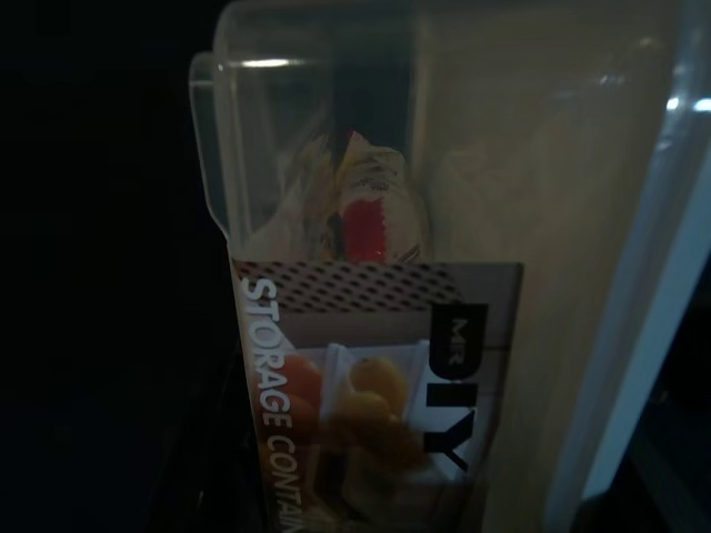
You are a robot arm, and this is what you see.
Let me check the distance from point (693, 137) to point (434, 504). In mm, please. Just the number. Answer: 107
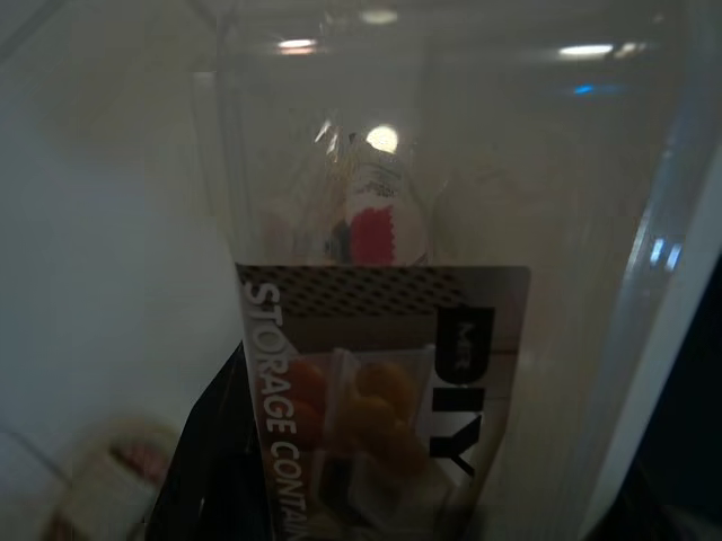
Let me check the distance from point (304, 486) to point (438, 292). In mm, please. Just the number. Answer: 33
